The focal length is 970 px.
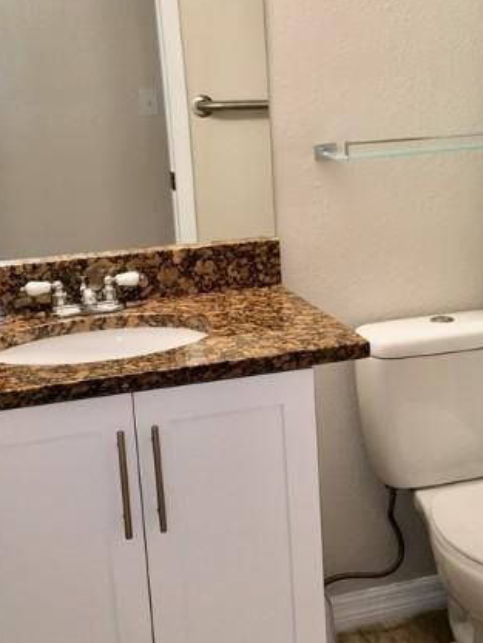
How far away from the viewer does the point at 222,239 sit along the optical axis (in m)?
2.12

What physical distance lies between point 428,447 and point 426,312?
346mm

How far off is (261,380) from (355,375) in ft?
2.02

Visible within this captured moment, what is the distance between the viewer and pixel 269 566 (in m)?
1.72

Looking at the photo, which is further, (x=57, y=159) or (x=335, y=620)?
(x=335, y=620)

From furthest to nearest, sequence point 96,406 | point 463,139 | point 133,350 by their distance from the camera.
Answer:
1. point 463,139
2. point 133,350
3. point 96,406

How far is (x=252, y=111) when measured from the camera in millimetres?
2097

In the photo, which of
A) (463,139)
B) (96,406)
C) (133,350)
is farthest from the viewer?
(463,139)

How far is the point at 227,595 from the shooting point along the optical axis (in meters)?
1.71

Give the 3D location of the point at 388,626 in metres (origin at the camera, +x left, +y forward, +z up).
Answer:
(-0.37, 2.41, -0.76)

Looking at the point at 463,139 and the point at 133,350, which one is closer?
the point at 133,350

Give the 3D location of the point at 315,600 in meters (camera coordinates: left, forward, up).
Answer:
(-0.14, 1.77, -0.51)

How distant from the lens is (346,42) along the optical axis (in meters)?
2.11

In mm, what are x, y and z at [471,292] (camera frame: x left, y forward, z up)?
(-561, 2326, 72)

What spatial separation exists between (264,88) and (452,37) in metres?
0.47

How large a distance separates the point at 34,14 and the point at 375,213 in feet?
2.79

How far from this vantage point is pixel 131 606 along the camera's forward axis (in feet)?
5.48

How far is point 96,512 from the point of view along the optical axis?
63.8 inches

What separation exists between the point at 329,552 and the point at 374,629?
24 centimetres

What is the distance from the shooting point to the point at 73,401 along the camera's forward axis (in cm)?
156

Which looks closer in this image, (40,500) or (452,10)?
(40,500)

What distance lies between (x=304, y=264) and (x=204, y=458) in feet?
2.27

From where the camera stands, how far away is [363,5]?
6.90ft
